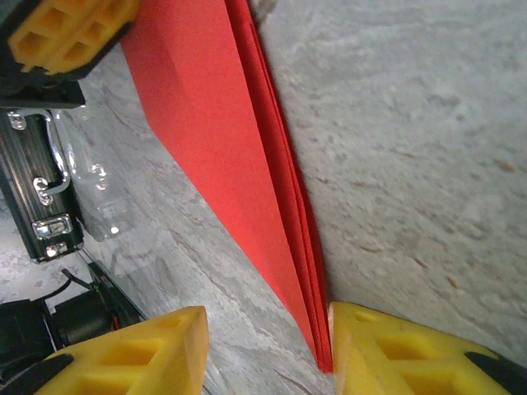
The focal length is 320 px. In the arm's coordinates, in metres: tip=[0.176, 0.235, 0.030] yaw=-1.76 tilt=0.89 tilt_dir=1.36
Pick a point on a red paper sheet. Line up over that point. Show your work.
Red paper sheet: pixel (193, 51)
Where the gripper would land: (301, 298)
Error right in the picture ≈ -0.049 m
Error up in the picture ≈ 0.072 m
Picture right, in the arm's axes = (cos(yaw), sin(yaw)) = (cos(-1.76), sin(-1.76)) = (-0.188, -0.982)
Picture up, in the arm's axes = (-sin(yaw), cos(yaw)) = (0.982, -0.188)
Move = error right * picture right + error up * picture up = -0.049 * (-0.188, -0.982) + 0.072 * (0.982, -0.188) = (0.080, 0.035) m
Goal = tip + move = (0.176, 0.235) + (0.080, 0.035) = (0.256, 0.270) m
Distance to move = sqrt(0.080^2 + 0.035^2) = 0.087 m
Lined up before moving (within 0.02 m)? 0.087 >= 0.02, so no
